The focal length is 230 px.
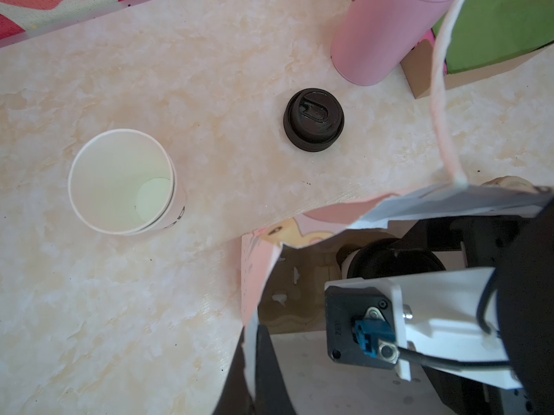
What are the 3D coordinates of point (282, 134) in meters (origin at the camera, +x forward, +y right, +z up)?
(0.357, 0.006, 0.106)

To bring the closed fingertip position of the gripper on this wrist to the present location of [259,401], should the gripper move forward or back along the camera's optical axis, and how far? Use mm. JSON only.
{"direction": "back", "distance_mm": 35}

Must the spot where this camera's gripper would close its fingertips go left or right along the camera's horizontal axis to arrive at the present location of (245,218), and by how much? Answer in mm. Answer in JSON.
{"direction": "left", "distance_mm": 37}

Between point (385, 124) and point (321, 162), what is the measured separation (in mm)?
126

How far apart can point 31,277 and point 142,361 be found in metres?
0.17

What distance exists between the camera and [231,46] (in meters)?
0.36

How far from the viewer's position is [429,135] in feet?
1.32

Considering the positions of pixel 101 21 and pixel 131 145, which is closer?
pixel 131 145

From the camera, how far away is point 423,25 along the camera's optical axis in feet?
0.94

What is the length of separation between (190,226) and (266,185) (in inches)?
4.78

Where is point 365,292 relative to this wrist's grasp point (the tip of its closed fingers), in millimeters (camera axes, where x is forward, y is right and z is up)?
(26, 53, 9)

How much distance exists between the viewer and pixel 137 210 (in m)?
0.28

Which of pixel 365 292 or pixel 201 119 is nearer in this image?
pixel 365 292

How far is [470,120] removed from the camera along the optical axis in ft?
1.38

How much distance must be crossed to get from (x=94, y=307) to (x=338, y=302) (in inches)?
12.51

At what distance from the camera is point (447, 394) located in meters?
0.14

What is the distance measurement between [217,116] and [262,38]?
14.7 cm

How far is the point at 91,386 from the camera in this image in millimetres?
269

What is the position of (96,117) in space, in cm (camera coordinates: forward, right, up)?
(31.1, -26.3, 12.2)

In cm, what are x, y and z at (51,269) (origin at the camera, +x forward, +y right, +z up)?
(27.6, -29.4, -7.6)

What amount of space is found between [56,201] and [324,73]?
0.43 meters

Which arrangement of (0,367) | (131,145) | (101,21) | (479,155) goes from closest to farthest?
(131,145), (0,367), (101,21), (479,155)

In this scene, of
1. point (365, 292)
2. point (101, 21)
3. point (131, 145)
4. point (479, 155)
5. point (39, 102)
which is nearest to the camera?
point (365, 292)

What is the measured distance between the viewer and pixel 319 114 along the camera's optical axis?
34.3 centimetres

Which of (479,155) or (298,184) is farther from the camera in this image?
(479,155)

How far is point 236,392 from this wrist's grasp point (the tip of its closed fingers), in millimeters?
34

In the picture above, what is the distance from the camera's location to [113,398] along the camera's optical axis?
0.27m
